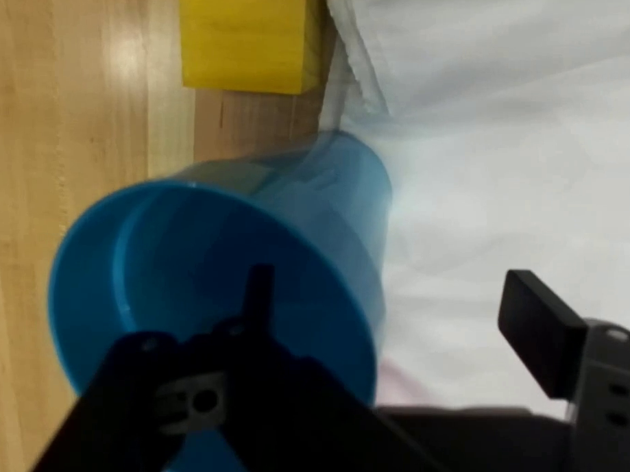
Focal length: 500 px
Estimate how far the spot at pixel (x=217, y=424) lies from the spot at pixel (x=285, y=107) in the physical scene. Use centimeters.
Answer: Looks like 17 centimeters.
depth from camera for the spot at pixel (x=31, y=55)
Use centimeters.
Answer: About 26 centimeters from the camera.
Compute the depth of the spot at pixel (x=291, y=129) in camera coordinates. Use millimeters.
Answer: Estimated at 252 millimeters.
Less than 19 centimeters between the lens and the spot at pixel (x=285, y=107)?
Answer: no
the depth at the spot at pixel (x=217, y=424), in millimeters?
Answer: It's roughly 116 millimeters from the lens.
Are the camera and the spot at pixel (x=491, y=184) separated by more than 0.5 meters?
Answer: no
